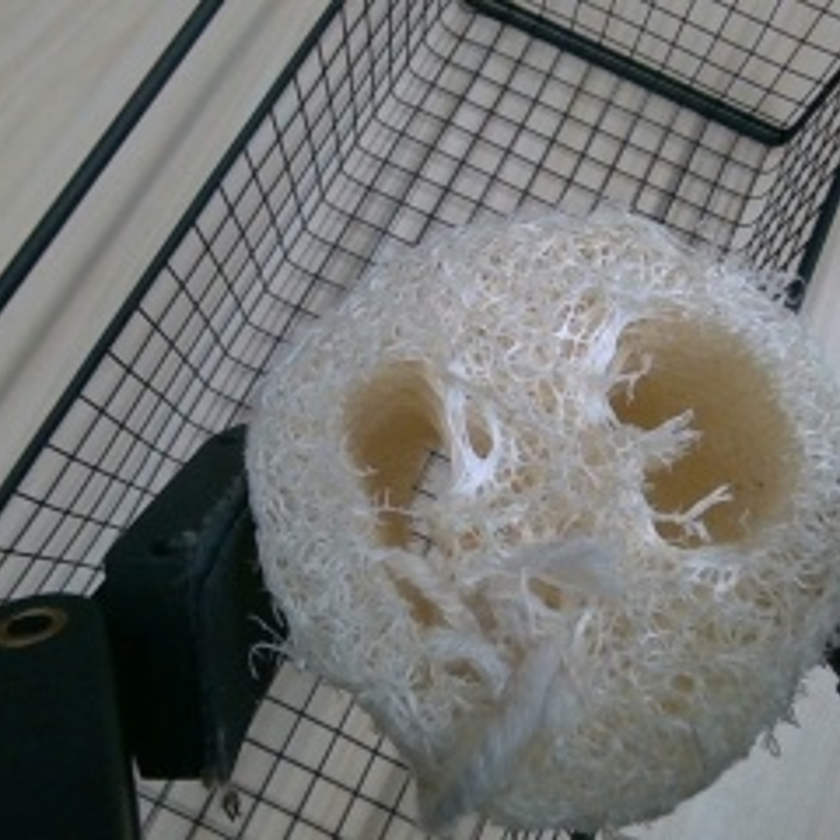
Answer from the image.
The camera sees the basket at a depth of 29 cm.
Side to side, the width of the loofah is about 5 cm.
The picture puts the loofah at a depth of 6 cm.
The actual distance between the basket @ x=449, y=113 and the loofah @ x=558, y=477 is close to 26 cm.
